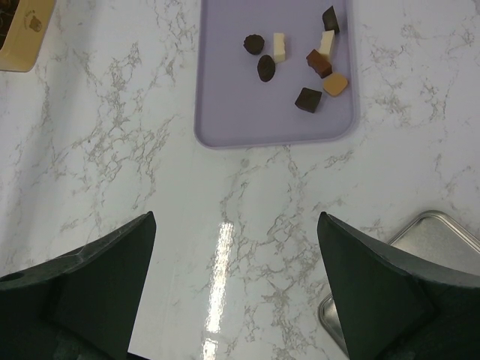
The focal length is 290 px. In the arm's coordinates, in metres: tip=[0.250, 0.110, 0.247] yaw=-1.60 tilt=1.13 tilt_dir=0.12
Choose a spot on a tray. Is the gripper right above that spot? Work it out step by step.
Tray: at (242, 110)
Going straight down, the gripper lands at: (292, 240)
Offset right in the picture ≈ -0.061 m
Offset up in the picture ≈ 0.184 m
Picture right, in the arm's axes = (cos(yaw), sin(yaw)) = (cos(-1.60), sin(-1.60)) = (-0.029, -1.000)
Picture up, in the arm's axes = (-sin(yaw), cos(yaw)) = (1.000, -0.029)
Move = offset right · picture right + offset up · picture up = -0.061 · (-0.029, -1.000) + 0.184 · (1.000, -0.029) = (0.186, 0.056) m
New position = tip + move = (0.250, 0.110) + (0.186, 0.056) = (0.436, 0.166) m
Length of the move = √(0.186² + 0.056²) = 0.194 m
Lined up (within 0.02 m)? 0.194 ≥ 0.02, so no
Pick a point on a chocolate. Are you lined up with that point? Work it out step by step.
Chocolate: at (316, 60)
Going straight down, the gripper lands at: (292, 240)
Offset right in the picture ≈ 0.046 m
Offset up in the picture ≈ 0.230 m
Picture right, in the arm's axes = (cos(yaw), sin(yaw)) = (cos(-1.60), sin(-1.60)) = (-0.029, -1.000)
Picture up, in the arm's axes = (-sin(yaw), cos(yaw)) = (1.000, -0.029)
Move = offset right · picture right + offset up · picture up = 0.046 · (-0.029, -1.000) + 0.230 · (1.000, -0.029) = (0.229, -0.053) m
New position = tip + move = (0.250, 0.110) + (0.229, -0.053) = (0.479, 0.057) m
Length of the move = √(0.229² + (-0.053)²) = 0.235 m
Lined up (within 0.02 m)? 0.235 ≥ 0.02, so no
